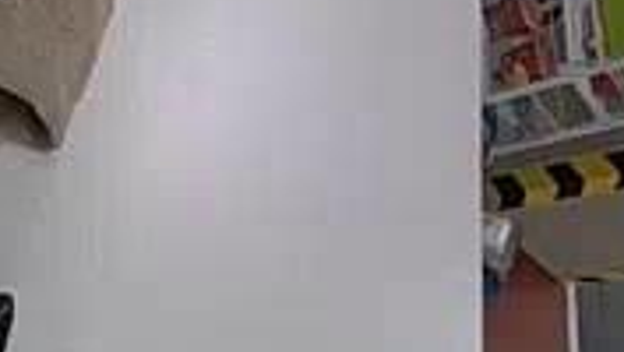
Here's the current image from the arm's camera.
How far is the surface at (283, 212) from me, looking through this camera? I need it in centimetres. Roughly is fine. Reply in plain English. The distance between the lens and the surface at (283, 212) is 38 cm.
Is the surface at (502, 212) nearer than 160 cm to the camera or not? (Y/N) N
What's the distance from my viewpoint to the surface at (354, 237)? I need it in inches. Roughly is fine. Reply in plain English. Along the camera's viewing axis, the surface at (354, 237) is 17 in out.
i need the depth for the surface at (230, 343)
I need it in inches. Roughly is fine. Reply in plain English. The camera is separated from the surface at (230, 343) by 13 in.
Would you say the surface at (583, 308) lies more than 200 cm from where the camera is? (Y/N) Y
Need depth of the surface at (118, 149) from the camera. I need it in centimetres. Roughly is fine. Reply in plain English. The camera is separated from the surface at (118, 149) by 31 cm.
